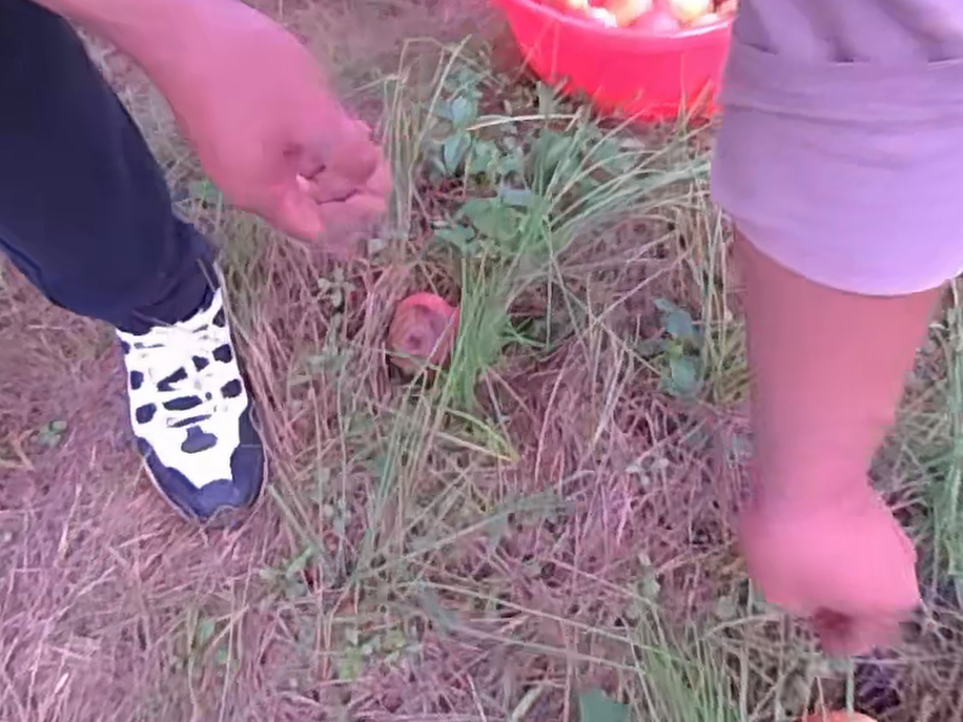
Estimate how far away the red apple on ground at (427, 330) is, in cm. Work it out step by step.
Edges: (420, 292), (420, 374)
True span ≈ 8.0 cm
Span in the image = 374 − 292 = 82 px
Focal length ≈ 750 px
Depth = focal length × true span / span in the image = 750 × 8.0 / 82 = 73.2 cm
